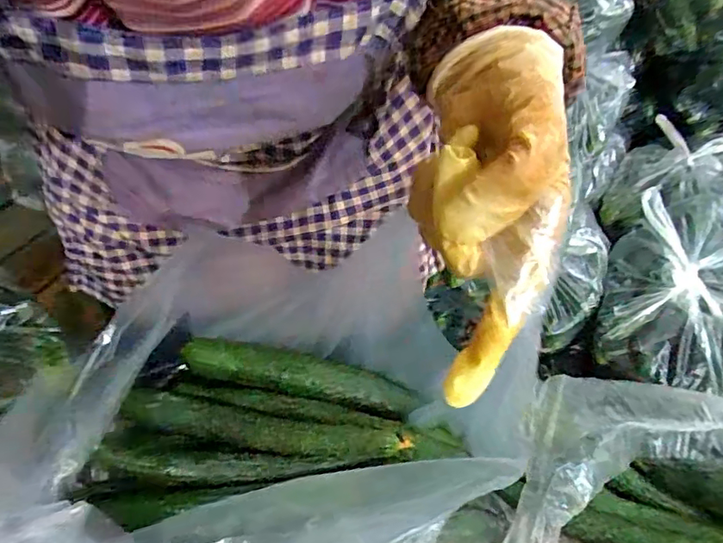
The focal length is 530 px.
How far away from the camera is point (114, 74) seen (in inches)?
9.72

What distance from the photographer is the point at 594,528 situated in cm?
54.1

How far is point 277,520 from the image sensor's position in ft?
1.27

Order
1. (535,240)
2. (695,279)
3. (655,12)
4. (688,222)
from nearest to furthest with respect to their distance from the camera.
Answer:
(535,240) < (695,279) < (688,222) < (655,12)

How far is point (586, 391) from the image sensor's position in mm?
644

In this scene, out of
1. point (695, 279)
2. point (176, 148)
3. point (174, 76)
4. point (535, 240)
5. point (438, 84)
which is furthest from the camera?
point (695, 279)

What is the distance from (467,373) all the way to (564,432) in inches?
16.04

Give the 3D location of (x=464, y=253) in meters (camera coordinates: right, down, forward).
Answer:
(0.045, -0.008, 0.233)

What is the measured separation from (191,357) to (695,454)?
22.38 inches

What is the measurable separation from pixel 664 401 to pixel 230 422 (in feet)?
1.64

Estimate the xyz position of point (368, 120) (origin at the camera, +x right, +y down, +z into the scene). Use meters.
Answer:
(0.006, -0.135, 0.478)

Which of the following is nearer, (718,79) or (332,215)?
(332,215)

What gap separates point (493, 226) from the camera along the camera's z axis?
0.707 ft

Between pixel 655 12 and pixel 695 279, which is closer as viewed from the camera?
pixel 695 279

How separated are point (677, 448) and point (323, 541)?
450 millimetres

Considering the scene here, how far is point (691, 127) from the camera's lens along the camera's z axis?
1.11m

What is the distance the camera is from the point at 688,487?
59.0 centimetres

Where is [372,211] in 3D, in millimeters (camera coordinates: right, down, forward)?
(11, -59, 530)

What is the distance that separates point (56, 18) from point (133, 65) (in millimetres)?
35

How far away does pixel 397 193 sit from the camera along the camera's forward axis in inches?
20.47

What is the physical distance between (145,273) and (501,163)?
46.2cm

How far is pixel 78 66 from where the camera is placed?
240mm

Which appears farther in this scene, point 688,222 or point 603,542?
point 688,222
